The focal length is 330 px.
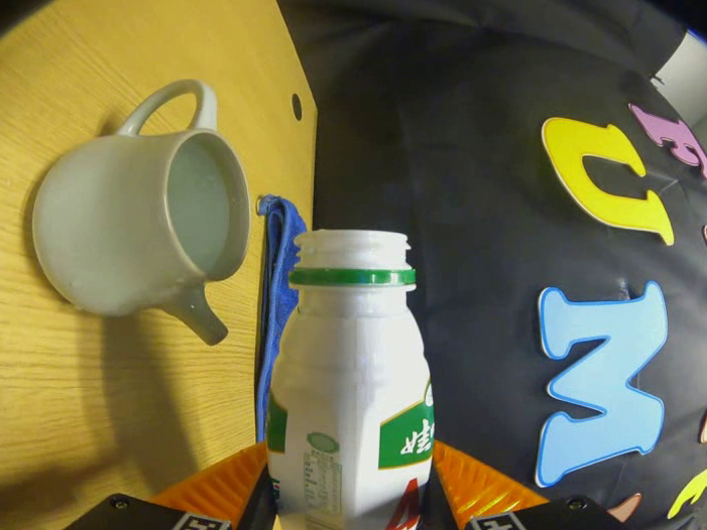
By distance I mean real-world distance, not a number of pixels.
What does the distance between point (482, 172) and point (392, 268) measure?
18.58 inches

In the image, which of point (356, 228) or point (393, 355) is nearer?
point (393, 355)

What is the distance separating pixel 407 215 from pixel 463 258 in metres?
0.11

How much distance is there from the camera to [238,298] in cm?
28.5

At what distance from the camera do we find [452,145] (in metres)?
0.51

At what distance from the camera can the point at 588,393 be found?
35.4cm

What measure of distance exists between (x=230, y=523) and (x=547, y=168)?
61.3cm

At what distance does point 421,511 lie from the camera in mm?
85

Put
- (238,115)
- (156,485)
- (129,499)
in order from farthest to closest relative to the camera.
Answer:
(238,115) → (156,485) → (129,499)

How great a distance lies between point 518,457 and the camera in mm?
350

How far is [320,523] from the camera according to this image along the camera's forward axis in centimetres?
7.6

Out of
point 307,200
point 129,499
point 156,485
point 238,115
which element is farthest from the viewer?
point 307,200

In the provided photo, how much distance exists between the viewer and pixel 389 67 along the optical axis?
18.88 inches

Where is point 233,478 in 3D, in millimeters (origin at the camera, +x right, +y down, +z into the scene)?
(-44, 86, 86)

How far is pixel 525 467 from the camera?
1.126 ft

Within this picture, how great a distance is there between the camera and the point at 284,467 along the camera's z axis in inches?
3.28

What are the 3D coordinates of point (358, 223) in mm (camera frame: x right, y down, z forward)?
(8, -74, 496)

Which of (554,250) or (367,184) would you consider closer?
(554,250)

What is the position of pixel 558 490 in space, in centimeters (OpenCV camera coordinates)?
(34.6, 40.0, 31.7)

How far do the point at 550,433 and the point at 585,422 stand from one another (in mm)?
67

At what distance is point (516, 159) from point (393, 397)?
1.770ft

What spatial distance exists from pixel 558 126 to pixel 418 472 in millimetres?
662

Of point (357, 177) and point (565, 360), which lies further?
point (357, 177)
